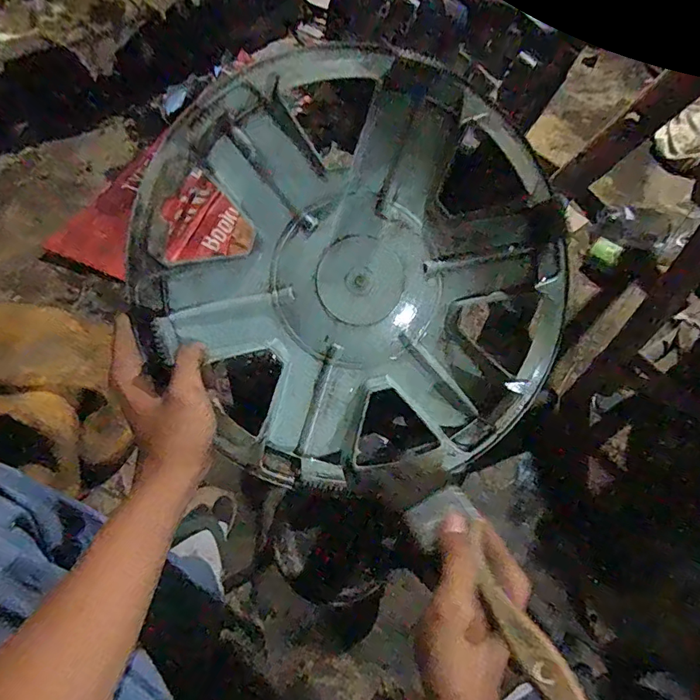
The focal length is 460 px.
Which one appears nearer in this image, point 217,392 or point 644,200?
point 217,392

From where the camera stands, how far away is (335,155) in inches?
14.99

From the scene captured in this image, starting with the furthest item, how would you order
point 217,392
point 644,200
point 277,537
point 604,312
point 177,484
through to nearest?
1. point 644,200
2. point 604,312
3. point 277,537
4. point 217,392
5. point 177,484

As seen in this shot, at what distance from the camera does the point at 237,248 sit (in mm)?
377

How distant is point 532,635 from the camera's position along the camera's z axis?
0.264 metres

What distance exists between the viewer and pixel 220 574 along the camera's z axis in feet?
2.359

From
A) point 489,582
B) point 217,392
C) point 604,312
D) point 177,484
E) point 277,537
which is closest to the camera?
point 489,582

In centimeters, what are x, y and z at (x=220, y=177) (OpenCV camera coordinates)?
(-10.2, -13.6, 36.3)

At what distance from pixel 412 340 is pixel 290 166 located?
17.7cm

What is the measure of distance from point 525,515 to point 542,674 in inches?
22.67

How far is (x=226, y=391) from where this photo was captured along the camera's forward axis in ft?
1.223

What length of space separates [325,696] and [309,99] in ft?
2.478

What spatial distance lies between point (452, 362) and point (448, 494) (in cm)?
11.7

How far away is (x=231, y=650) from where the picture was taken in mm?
678

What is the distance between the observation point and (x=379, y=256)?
0.389 metres

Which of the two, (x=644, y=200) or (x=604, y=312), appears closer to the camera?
(x=604, y=312)

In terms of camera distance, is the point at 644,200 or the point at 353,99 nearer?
the point at 353,99

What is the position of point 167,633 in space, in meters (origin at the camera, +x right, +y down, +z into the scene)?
(-0.263, 0.410, 0.666)

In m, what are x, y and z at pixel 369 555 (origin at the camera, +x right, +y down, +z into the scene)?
(0.031, 0.331, 0.745)

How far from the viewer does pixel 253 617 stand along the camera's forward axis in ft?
2.314

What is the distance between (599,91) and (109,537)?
154.6 centimetres

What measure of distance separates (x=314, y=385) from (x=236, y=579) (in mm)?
488

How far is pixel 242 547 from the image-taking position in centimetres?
74.4
